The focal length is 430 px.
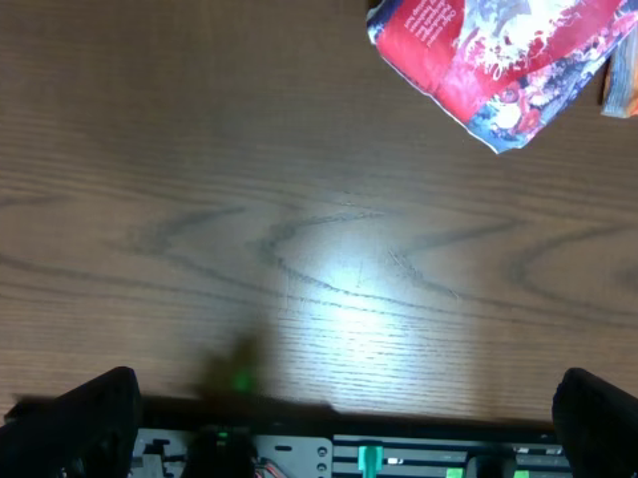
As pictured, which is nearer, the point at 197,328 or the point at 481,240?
the point at 481,240

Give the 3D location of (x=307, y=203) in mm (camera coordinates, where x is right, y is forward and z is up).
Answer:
(-8, 342, 28)

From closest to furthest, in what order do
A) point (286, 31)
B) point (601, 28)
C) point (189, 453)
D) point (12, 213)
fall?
point (601, 28) → point (286, 31) → point (12, 213) → point (189, 453)

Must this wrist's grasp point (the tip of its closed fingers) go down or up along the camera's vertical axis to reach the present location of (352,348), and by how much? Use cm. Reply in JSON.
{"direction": "down", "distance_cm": 6.4}

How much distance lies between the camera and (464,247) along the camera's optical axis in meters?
0.345

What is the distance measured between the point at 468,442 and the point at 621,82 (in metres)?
0.322

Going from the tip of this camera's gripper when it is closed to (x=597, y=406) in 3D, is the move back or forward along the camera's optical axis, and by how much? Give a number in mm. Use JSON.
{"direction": "back", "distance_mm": 19}

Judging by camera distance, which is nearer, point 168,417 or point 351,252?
point 351,252

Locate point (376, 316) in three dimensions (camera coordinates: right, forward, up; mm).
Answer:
(50, 371, -67)

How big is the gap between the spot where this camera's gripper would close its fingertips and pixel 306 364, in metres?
0.308

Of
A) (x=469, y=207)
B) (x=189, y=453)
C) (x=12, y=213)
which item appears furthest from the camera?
(x=189, y=453)

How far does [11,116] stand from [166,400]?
0.273m

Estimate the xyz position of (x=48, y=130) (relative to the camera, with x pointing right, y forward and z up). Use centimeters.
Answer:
(-20.5, 33.7, 8.2)

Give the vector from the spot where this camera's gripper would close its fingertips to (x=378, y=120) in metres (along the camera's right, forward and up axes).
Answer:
(0.039, 0.222, 0.122)

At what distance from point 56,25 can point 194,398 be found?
1.067ft

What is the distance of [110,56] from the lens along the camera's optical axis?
0.316 meters

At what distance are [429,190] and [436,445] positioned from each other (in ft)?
0.787

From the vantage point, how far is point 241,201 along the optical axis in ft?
1.132

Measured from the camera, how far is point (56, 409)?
0.246 ft

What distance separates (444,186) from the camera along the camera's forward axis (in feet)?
1.081

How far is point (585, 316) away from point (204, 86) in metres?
0.363

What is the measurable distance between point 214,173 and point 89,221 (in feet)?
0.372

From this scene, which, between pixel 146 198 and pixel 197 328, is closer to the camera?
pixel 146 198

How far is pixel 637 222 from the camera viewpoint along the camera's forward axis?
327 millimetres

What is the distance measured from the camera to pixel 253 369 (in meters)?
0.398

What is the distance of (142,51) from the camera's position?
31.3cm

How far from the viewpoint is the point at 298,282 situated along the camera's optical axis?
14.40 inches
